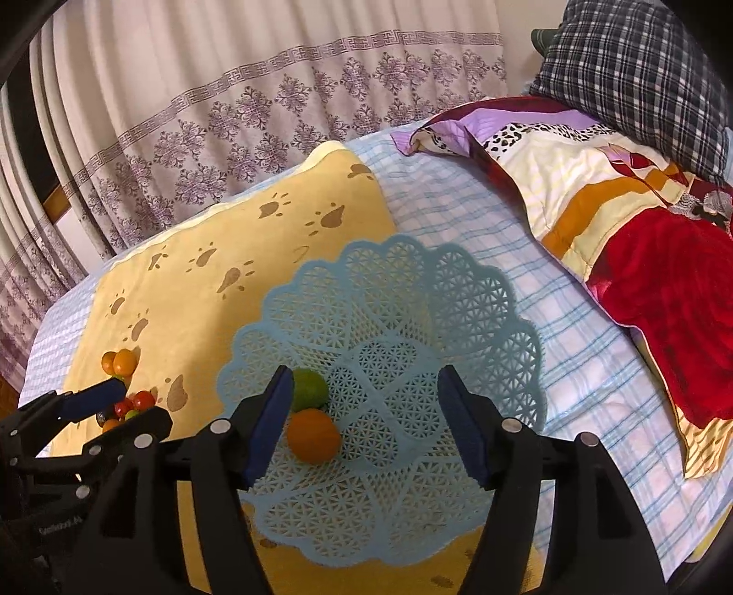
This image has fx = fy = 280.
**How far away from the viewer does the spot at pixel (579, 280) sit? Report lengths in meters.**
~0.184 m

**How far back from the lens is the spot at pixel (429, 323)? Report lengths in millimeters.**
~200 mm

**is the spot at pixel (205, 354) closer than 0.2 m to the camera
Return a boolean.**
false

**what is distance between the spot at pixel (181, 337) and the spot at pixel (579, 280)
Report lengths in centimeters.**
~42.5 cm

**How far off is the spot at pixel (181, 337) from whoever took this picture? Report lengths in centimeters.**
~29.6 cm

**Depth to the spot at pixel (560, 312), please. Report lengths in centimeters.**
~18.9 cm

